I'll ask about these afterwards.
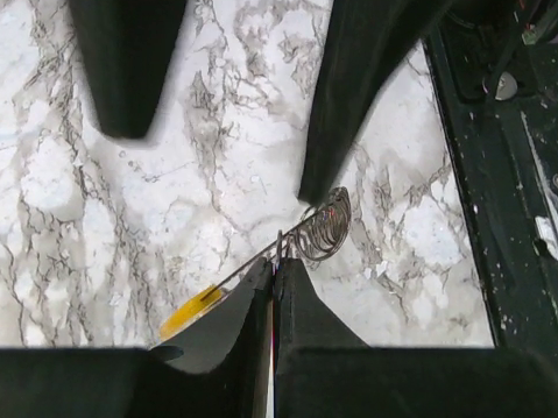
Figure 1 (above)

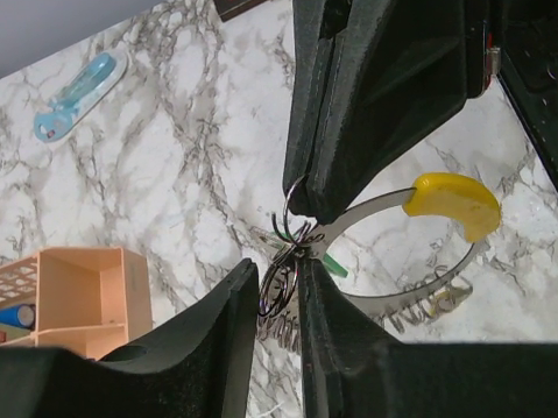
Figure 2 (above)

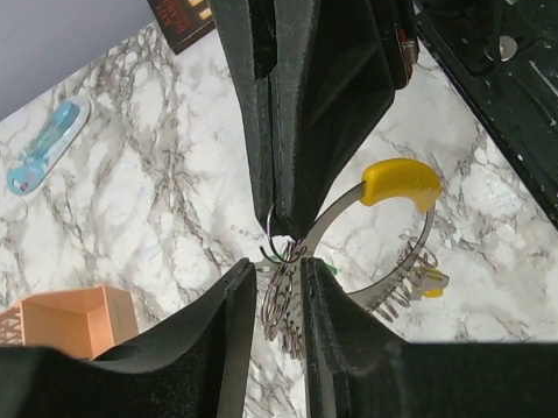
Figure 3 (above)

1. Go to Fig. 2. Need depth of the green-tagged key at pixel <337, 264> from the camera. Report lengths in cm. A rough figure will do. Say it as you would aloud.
forty-three centimetres
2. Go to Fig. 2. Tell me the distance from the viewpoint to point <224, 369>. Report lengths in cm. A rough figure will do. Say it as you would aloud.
nine centimetres
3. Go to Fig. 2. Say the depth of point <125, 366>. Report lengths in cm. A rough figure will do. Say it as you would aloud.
seven centimetres
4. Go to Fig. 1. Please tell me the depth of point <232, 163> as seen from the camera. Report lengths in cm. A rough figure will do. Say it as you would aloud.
thirty-eight centimetres
